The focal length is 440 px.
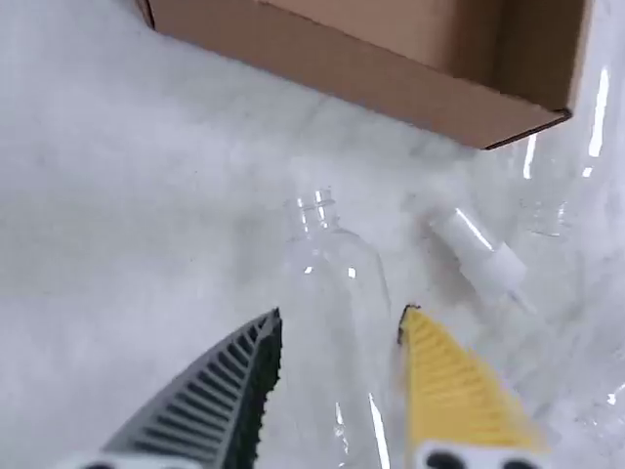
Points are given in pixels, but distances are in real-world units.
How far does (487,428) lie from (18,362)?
161 millimetres

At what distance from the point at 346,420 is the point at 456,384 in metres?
0.106

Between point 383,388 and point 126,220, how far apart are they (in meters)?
0.129

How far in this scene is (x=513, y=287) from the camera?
0.192 metres

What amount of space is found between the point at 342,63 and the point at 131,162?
0.091 m

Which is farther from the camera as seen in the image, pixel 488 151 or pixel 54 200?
pixel 488 151

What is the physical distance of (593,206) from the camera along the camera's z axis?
0.226 m

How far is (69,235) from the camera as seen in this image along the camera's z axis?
0.551 feet

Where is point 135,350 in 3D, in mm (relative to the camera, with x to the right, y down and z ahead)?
(-69, 44, 171)

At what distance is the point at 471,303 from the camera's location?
0.207 m

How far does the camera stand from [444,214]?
202 millimetres

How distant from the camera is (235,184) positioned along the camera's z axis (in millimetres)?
184

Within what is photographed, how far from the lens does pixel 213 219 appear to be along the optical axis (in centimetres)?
18.1

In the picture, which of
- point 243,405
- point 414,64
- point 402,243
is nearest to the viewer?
point 243,405

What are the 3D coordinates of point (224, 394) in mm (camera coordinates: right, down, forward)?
(-19, 33, 93)

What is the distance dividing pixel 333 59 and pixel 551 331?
166 mm

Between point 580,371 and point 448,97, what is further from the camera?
point 580,371

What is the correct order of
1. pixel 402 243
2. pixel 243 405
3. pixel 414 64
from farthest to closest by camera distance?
pixel 402 243 → pixel 414 64 → pixel 243 405

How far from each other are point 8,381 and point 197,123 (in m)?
0.120

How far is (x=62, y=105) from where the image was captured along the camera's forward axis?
17.1 cm

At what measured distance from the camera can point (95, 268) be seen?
169mm

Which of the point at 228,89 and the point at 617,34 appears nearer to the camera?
the point at 228,89

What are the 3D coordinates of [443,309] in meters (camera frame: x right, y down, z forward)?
(0.060, 0.034, 0.204)
